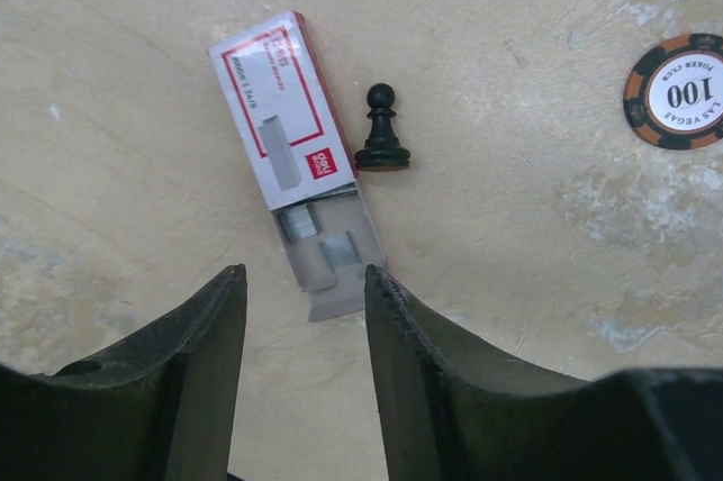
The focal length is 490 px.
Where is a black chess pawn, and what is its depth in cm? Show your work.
Pixel: (381, 133)
Edges: (382, 83), (382, 170)
Size in the image = 170 − 83 = 87 px
Actual size ≈ 3.3 cm
Depth = focal length × actual size / size in the image = 490 × 3.3 / 87 = 18.6 cm
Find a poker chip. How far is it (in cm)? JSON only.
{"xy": [689, 90], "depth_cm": 16.8}
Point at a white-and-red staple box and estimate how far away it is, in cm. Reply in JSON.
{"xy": [281, 110], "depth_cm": 18.5}
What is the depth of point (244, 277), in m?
0.140
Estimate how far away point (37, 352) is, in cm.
25.2
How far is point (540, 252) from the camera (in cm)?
19.2
